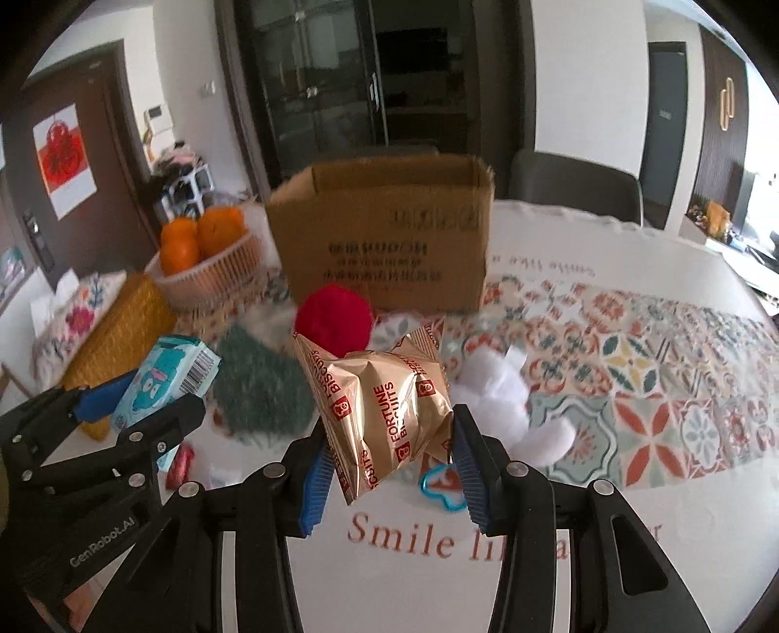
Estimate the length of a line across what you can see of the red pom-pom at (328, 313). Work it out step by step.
Actual size: about 7.2 cm
Edges: (305, 300), (369, 338)
Size in the image = sqrt((369 - 305)^2 + (338 - 300)^2) = 74 px
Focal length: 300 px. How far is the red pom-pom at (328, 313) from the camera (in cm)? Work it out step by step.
Distance from the camera = focal length * actual size / size in the image = 300 * 7.2 / 74 = 29.2 cm
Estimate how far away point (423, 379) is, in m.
0.106
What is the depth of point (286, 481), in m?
0.071
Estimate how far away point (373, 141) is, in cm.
132.6
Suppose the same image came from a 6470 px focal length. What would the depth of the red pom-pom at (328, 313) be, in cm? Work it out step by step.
Distance from the camera = focal length * actual size / size in the image = 6470 * 7.2 / 74 = 629.5 cm
